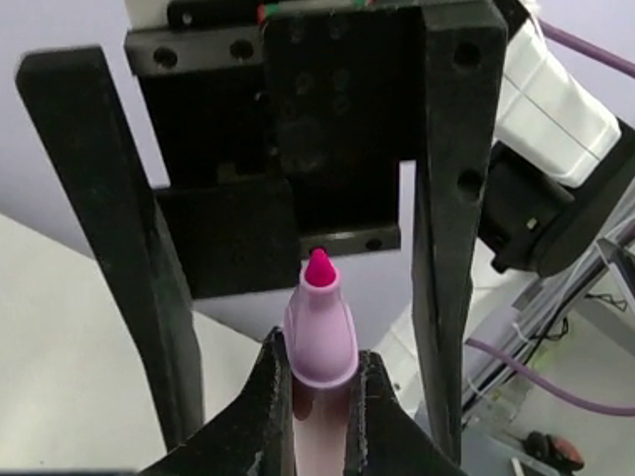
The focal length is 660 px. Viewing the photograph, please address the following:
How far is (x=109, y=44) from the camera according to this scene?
754mm

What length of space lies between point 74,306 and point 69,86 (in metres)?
0.61

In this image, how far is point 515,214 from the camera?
479 mm

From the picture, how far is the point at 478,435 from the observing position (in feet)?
3.23

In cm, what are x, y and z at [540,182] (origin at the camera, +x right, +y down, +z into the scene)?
(16.3, -4.0, 47.0)

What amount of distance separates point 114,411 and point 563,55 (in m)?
0.65

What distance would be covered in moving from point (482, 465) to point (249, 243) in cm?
82.0

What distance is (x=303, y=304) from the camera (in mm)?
124

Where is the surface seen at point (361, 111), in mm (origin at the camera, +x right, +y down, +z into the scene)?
(12, -34, 179)

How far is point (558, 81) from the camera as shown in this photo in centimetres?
36.8

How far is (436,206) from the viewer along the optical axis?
0.555 ft

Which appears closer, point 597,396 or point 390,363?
point 390,363

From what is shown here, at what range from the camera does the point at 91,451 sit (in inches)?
22.53

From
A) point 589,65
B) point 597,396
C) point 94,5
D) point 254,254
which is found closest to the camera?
point 254,254

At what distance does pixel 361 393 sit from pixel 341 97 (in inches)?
3.57

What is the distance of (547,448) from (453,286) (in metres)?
1.01

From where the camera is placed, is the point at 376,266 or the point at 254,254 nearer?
the point at 254,254

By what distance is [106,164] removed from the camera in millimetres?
163

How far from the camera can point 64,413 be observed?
59.1cm

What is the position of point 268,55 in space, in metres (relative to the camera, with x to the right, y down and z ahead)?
(-0.012, -0.044, 0.164)

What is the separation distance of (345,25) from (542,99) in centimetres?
24.4

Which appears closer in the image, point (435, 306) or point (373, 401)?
point (373, 401)

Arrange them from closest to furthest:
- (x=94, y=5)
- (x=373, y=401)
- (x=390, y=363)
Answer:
(x=373, y=401) < (x=390, y=363) < (x=94, y=5)
